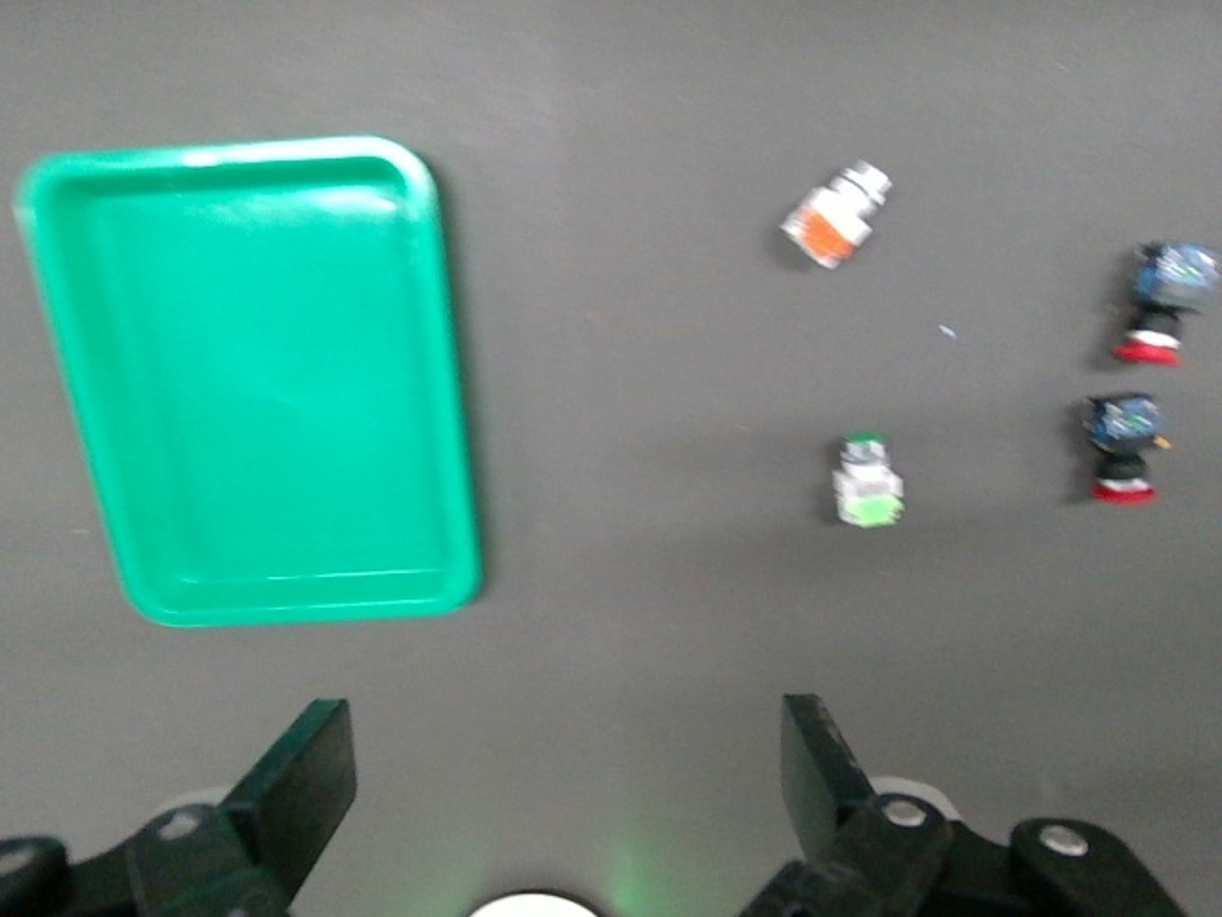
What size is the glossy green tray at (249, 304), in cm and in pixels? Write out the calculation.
Real span ≈ 33.4 cm
Edges: (221, 146), (275, 622)
Span in the image = √((275 - 221)² + (622 - 146)²) = 479 px
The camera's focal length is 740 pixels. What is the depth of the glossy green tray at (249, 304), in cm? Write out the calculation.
Distance = focal length · real span / span in the image = 740 · 33.4 / 479 = 51.6 cm
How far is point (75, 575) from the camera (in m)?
0.57
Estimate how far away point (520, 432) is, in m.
0.54
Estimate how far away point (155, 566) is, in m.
0.55
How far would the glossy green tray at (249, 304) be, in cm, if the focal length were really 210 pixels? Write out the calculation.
Distance = focal length · real span / span in the image = 210 · 33.4 / 479 = 14.6 cm
